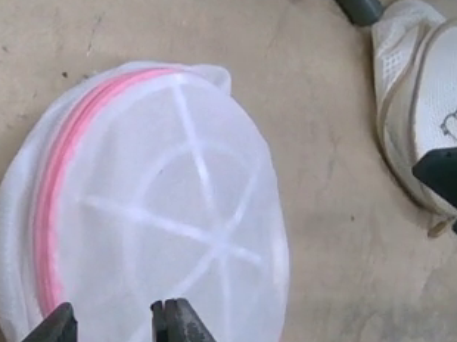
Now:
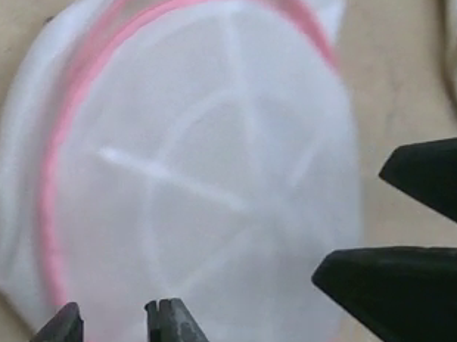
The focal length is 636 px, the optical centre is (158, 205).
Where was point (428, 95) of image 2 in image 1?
[361, 147]
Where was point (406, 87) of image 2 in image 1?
[343, 140]
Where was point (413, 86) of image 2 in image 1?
[349, 140]
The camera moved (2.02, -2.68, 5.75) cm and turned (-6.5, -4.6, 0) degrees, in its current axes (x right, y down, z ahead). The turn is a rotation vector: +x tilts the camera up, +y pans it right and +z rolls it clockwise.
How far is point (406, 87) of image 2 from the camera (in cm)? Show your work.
In image 1: (343, 140)
Lens distortion: small
Without the rotation = (343, 140) rotated by (6.5, 4.6, 0) degrees = (404, 63)
Parallax in y = 63 - 87 = -24 px
Pixels from centre = 63 - 205 = -142 px
Depth = (focal length * move down - pixels from centre * move ahead) / parallax = (636 * (-2.68) - (-142) * 5.75) / (-24) = (-1704.48 - (-816.5)) / (-24) = -887.98 / (-24) = 37.0 cm
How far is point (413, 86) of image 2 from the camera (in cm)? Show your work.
In image 1: (349, 140)
Lens distortion: small
Without the rotation = (349, 140) rotated by (6.5, 4.6, 0) degrees = (410, 63)
Parallax in y = 63 - 86 = -23 px
Pixels from centre = 63 - 205 = -142 px
Depth = (focal length * move down - pixels from centre * move ahead) / parallax = (636 * (-2.68) - (-142) * 5.75) / (-23) = (-1704.48 - (-816.5)) / (-23) = -887.98 / (-23) = 38.6 cm
